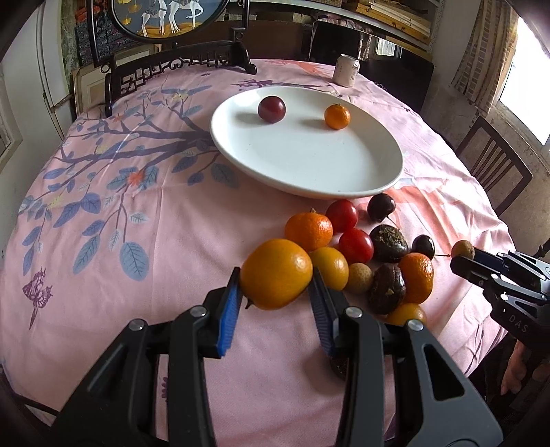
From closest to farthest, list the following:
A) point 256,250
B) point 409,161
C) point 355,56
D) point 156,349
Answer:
1. point 156,349
2. point 256,250
3. point 409,161
4. point 355,56

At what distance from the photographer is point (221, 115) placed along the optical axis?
0.245 m

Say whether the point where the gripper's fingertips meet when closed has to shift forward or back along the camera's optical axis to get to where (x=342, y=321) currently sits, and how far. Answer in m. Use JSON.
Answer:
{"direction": "back", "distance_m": 0.060}

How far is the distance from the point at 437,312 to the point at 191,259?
0.777 feet

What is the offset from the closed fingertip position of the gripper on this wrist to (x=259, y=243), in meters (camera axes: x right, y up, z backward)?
(-0.013, 0.013, -0.048)

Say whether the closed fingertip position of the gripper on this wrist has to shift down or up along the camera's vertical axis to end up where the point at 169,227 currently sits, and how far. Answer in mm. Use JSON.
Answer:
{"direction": "up", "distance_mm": 26}

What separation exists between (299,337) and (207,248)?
10.2 centimetres

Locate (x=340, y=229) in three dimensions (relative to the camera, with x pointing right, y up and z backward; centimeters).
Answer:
(5.8, -1.0, -18.0)

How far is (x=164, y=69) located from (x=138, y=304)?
0.524m

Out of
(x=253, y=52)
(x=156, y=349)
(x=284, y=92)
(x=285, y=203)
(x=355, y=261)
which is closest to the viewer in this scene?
(x=156, y=349)

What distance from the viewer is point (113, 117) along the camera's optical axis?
302mm

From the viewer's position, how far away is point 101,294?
0.127 m

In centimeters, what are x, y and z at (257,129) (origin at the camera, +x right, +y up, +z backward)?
(-2.4, 12.1, -27.0)

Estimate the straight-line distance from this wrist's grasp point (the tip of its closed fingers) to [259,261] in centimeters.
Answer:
3.4

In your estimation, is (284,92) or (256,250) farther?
(284,92)

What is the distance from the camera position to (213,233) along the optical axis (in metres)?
0.178

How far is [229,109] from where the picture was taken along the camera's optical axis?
262 millimetres

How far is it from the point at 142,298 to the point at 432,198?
36.3 centimetres

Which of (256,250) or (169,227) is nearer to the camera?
(256,250)

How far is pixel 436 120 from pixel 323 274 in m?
1.742

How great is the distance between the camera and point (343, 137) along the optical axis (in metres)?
0.287

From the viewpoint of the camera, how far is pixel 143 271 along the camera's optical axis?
0.148 meters

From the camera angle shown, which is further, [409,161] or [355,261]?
[409,161]

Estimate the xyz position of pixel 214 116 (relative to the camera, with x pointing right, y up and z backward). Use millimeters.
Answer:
(-74, 124, -231)

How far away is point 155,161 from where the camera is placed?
0.226 m

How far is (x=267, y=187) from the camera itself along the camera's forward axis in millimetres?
216

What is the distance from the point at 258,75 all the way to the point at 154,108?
28.0 cm
